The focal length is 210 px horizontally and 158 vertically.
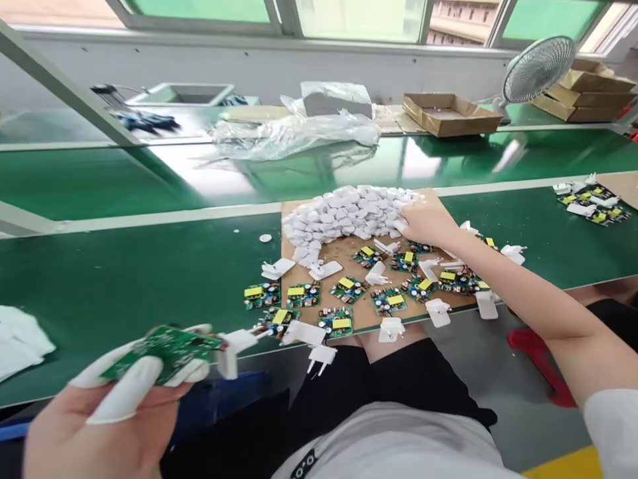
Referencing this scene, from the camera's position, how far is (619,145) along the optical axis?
618 millimetres

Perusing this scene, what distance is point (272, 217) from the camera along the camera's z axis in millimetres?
528

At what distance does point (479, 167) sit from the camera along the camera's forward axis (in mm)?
927

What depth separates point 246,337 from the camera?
0.242 m

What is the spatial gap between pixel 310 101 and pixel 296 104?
9.17 inches

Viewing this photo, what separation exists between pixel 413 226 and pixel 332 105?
757 mm

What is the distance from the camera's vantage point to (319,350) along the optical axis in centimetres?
30.1

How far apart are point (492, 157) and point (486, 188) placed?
0.641m

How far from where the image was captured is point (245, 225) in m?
0.530

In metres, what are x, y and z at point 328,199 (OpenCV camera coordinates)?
(0.021, -0.101, 0.406)

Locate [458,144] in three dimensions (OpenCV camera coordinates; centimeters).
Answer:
(55.0, -51.3, 71.7)

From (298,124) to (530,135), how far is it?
1.205 metres

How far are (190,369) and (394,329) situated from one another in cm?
21.8

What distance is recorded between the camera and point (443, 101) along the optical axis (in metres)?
0.812

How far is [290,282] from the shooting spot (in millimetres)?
399

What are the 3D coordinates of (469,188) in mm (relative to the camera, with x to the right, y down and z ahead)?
(390, -182, 461)

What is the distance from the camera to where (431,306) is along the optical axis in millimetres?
287

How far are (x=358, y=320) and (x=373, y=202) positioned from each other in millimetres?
270
